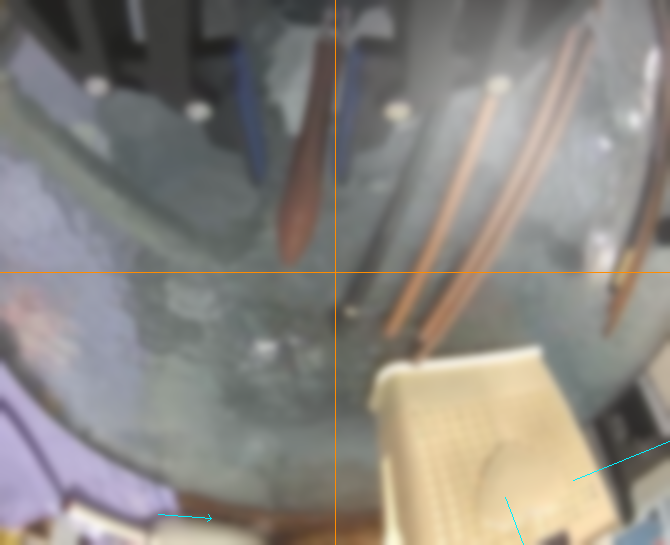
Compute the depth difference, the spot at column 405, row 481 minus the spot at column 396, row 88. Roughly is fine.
That's about 0.08 m.

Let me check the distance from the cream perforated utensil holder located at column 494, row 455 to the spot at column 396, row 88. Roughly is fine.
They're about 0.19 m apart.

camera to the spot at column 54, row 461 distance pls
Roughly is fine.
Roughly 0.38 m.

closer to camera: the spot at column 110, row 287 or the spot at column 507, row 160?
Closer: the spot at column 507, row 160

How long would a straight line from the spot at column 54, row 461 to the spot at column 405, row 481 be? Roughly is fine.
About 0.62 m.

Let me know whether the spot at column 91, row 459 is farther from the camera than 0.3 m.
yes

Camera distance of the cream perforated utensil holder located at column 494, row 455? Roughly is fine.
0.16 m, roughly.

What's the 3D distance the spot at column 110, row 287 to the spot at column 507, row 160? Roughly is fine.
Estimated: 0.21 m.

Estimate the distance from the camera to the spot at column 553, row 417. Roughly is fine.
The depth is 0.18 m.

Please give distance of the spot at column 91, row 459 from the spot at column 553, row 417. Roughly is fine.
About 0.67 m apart.

